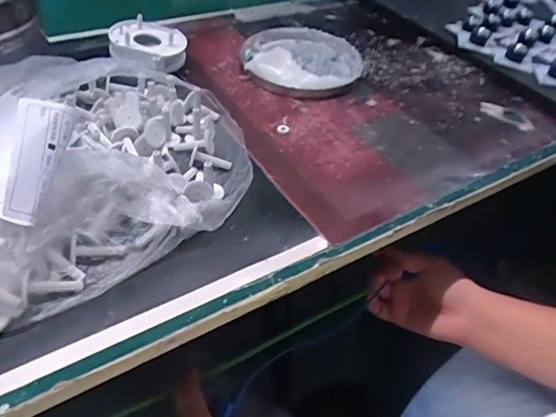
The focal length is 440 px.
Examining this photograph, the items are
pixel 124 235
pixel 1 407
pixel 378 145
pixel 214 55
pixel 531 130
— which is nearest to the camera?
pixel 1 407

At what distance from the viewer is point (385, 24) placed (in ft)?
2.010

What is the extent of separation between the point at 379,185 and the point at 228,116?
0.147 m

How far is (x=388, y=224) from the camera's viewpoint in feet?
1.065

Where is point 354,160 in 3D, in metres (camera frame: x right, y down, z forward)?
(0.065, -0.041, 0.377)

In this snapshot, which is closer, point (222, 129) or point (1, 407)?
point (1, 407)

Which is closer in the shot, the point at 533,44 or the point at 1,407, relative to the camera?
the point at 1,407

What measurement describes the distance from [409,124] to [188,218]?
24.5 cm

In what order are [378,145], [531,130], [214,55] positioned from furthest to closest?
[214,55], [531,130], [378,145]

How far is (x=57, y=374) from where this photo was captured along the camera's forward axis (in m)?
0.235

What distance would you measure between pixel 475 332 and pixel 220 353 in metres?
0.224

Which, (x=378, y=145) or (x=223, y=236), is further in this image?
(x=378, y=145)

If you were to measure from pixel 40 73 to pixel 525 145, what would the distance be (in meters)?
0.420

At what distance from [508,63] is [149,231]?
0.438m

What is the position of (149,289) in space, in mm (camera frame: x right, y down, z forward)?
(-80, 50, 274)

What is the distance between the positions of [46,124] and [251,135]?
0.179 m

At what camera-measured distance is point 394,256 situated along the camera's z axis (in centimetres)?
42.7

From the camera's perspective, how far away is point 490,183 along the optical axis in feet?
1.224

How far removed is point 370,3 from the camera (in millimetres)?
638

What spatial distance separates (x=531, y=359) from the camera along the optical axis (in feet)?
1.238

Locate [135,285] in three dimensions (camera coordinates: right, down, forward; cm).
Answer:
(-8.8, 4.7, 27.4)

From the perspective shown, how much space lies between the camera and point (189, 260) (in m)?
0.294

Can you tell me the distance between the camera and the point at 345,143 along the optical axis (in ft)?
1.283
